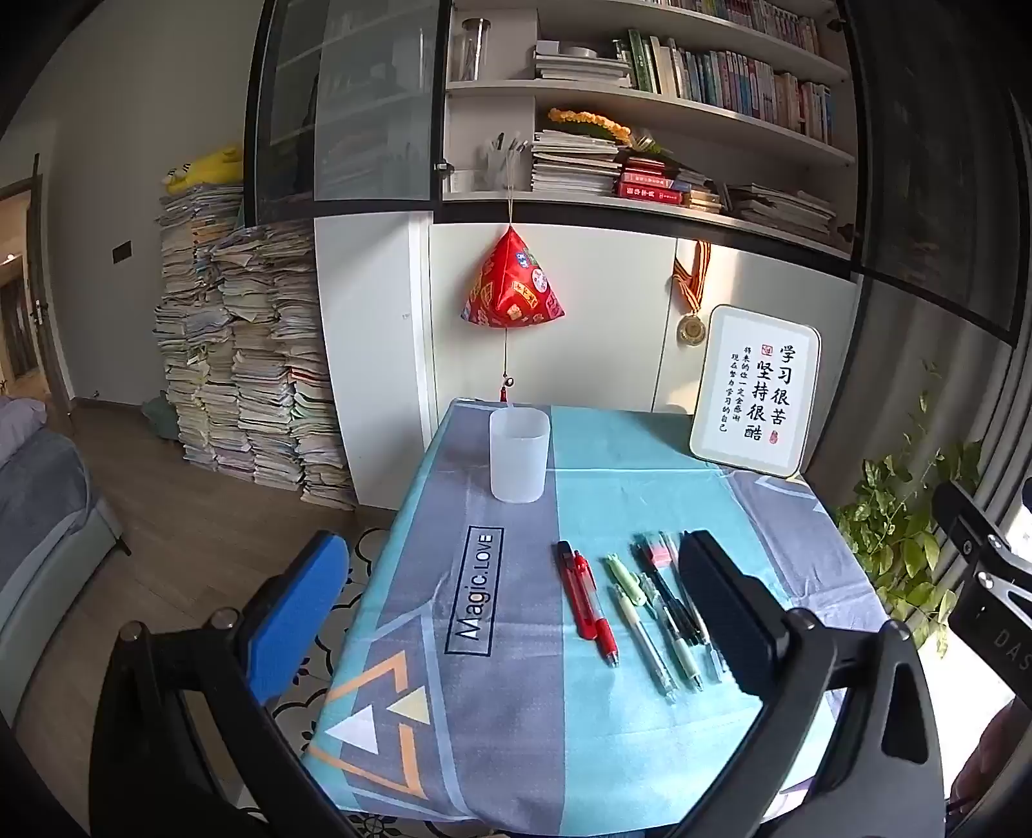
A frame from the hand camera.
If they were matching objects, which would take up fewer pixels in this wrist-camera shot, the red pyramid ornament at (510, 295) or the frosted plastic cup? the red pyramid ornament
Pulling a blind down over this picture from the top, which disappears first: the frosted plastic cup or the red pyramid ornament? the red pyramid ornament
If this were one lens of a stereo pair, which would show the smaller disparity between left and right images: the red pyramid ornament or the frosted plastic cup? the red pyramid ornament
